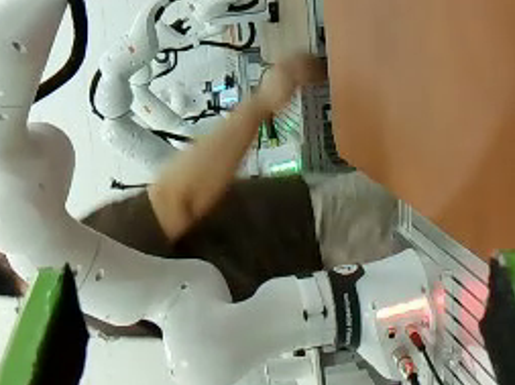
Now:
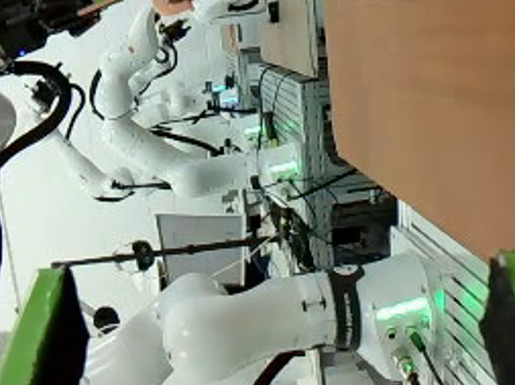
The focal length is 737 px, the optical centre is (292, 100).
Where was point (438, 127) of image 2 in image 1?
[438, 126]
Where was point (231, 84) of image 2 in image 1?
[230, 84]
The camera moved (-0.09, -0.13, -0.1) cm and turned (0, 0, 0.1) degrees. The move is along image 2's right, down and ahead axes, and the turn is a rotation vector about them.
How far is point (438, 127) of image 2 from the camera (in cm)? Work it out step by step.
Same point in image 1: (438, 126)
Lens distortion: small
With the camera's turn undone = (438, 126) rotated by (0, 0, -0.1) degrees = (438, 126)
Disparity in y = 126 - 127 = -1 px, too small to triangulate
Depth ≈ 79.1 cm
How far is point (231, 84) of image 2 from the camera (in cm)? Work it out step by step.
Same point in image 1: (230, 84)
Lens distortion: small
With the camera's turn undone = (230, 84) rotated by (0, 0, -0.1) degrees = (230, 84)
Disparity in x = 230 - 231 = -1 px, too small to triangulate
Depth ≈ 369.3 cm
